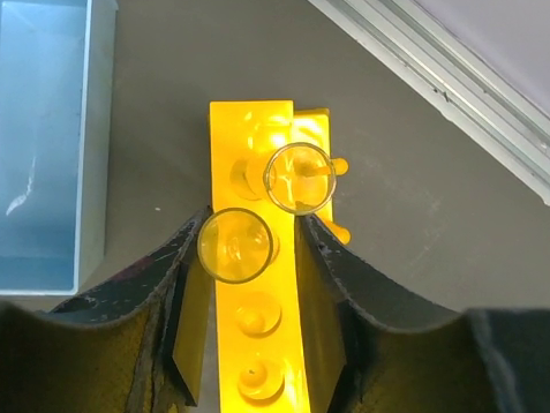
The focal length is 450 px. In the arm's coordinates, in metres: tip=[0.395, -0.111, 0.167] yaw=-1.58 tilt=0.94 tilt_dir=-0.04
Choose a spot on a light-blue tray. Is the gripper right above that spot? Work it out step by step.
Light-blue tray: pixel (7, 107)
Where the gripper would land: (250, 209)
Offset right in the image ≈ -0.149 m
Offset up in the image ≈ 0.057 m
Image right, in the arm's axes = (cos(yaw), sin(yaw)) = (cos(-1.58), sin(-1.58)) = (-0.009, -1.000)
Image up, in the arm's axes = (-sin(yaw), cos(yaw)) = (1.000, -0.009)
Move = offset right · image right + offset up · image up = -0.149 · (-0.009, -1.000) + 0.057 · (1.000, -0.009) = (0.058, 0.148) m
Goal = tip + move = (0.395, -0.111) + (0.058, 0.148) = (0.453, 0.037) m
Distance to move = √(0.058² + 0.148²) = 0.159 m
Lined up (within 0.02 m)? 0.159 ≥ 0.02, so no
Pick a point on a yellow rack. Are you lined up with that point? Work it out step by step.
Yellow rack: pixel (264, 339)
Where the gripper would land: (250, 209)
Offset right in the image ≈ 0.008 m
Offset up in the image ≈ -0.061 m
Image right, in the arm's axes = (cos(yaw), sin(yaw)) = (cos(-1.58), sin(-1.58)) = (-0.009, -1.000)
Image up, in the arm's axes = (-sin(yaw), cos(yaw)) = (1.000, -0.009)
Move = offset right · image right + offset up · image up = 0.008 · (-0.009, -1.000) + (-0.061) · (1.000, -0.009) = (-0.061, -0.007) m
Goal = tip + move = (0.395, -0.111) + (-0.061, -0.007) = (0.334, -0.118) m
Distance to move = √((-0.061)² + (-0.007)²) = 0.061 m
Lined up (within 0.02 m)? 0.061 ≥ 0.02, so no
